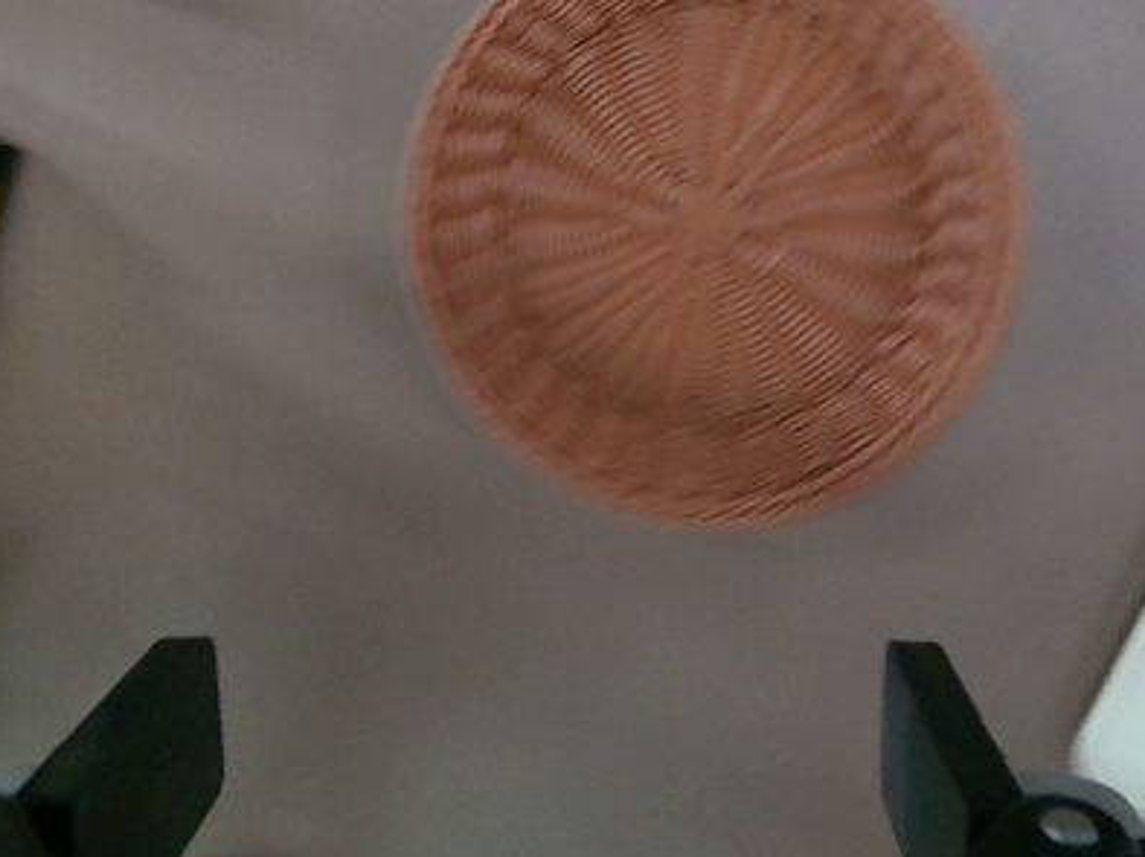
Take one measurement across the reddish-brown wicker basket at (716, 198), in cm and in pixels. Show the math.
Real size ~ 28.8 cm
Edges: (499, 429), (929, 0)
Size in pixels = sqrt((929 - 499)**2 + (429 - 0)**2) = 607 px
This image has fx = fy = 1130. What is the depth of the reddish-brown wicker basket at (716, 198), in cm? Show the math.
Distance from the camera = focal length * real size / size in pixels = 1130 * 28.8 / 607 = 53.6 cm
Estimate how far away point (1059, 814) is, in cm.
10.4
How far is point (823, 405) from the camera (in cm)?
56.9
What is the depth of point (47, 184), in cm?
64.8
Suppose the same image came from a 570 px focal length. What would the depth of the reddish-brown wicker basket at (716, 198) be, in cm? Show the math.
Distance from the camera = focal length * real size / size in pixels = 570 * 28.8 / 607 = 27.0 cm
